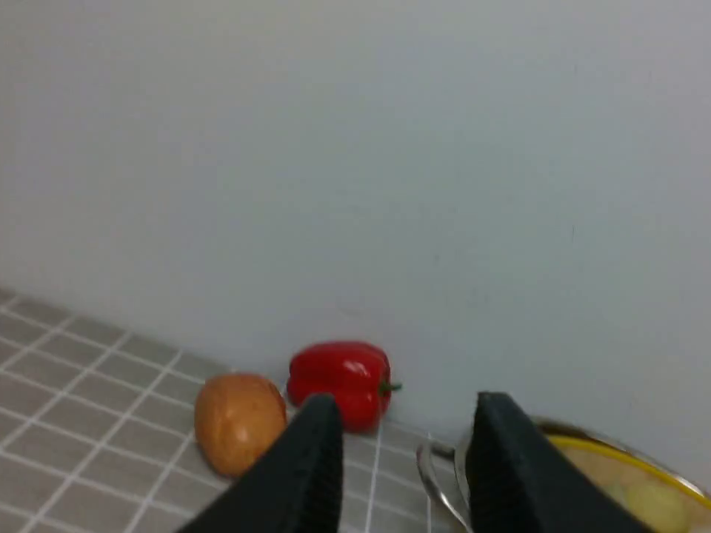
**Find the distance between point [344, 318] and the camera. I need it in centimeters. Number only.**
53.0

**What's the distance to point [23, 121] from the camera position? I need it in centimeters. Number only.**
49.5

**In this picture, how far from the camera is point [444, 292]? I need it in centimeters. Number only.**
50.8

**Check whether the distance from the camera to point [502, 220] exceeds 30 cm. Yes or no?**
Yes.

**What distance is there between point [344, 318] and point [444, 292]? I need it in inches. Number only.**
3.2

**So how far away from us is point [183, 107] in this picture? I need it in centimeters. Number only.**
47.9

